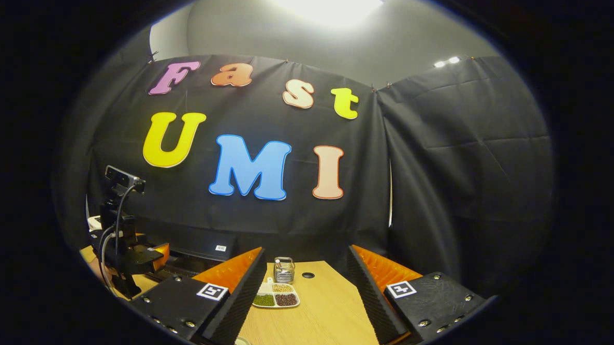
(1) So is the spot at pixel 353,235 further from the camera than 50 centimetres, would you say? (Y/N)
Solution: Y
